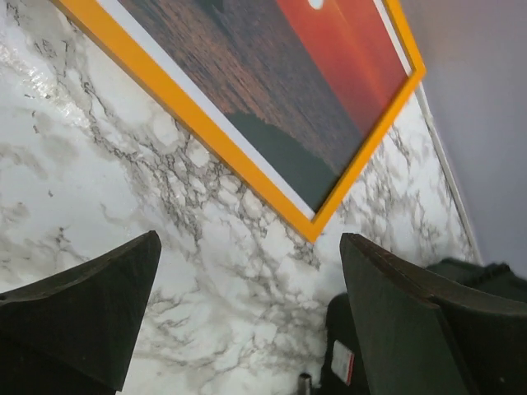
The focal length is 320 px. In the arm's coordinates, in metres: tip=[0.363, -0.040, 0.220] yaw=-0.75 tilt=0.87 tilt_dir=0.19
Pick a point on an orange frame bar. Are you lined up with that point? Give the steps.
Orange frame bar: pixel (90, 16)
Spot straight below the gripper: (138, 184)
Offset right in the picture ≈ -0.030 m
Offset up in the picture ≈ 0.140 m
Picture right, in the arm's axes = (cos(yaw), sin(yaw)) = (cos(-0.75), sin(-0.75)) = (0.732, -0.682)
Picture up, in the arm's axes = (-sin(yaw), cos(yaw)) = (0.682, 0.732)
Move = offset right × picture right + offset up × picture up = -0.030 × (0.732, -0.682) + 0.140 × (0.682, 0.732) = (0.074, 0.123) m
Goal = tip + move = (0.363, -0.040) + (0.074, 0.123) = (0.437, 0.083) m
Length of the move = √(0.074² + 0.123²) = 0.144 m
Lined up (within 0.02 m)? 0.144 ≥ 0.02, so no
